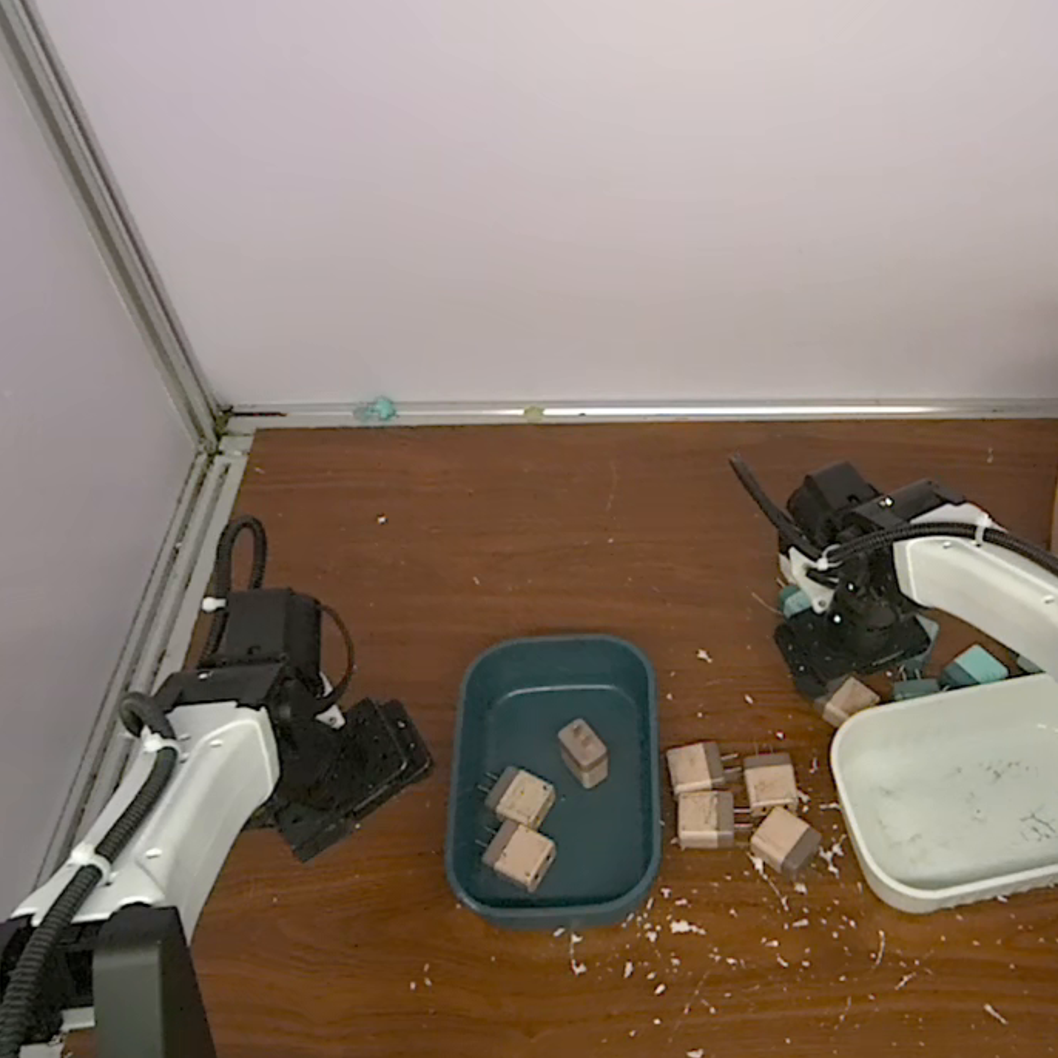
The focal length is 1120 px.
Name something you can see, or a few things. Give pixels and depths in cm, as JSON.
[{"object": "pink plug held", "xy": [520, 793], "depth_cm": 91.6}, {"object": "dark teal storage tray", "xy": [517, 696], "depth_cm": 99.5}]
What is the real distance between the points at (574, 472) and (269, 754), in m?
0.61
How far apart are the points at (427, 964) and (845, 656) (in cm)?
40.7
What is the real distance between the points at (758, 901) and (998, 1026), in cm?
19.8
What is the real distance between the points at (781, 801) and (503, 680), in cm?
26.0
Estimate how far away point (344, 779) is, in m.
0.77
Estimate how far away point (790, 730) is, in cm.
98.5
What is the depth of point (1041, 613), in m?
0.64
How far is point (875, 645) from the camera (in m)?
0.90
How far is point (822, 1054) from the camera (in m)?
0.82
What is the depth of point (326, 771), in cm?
74.7
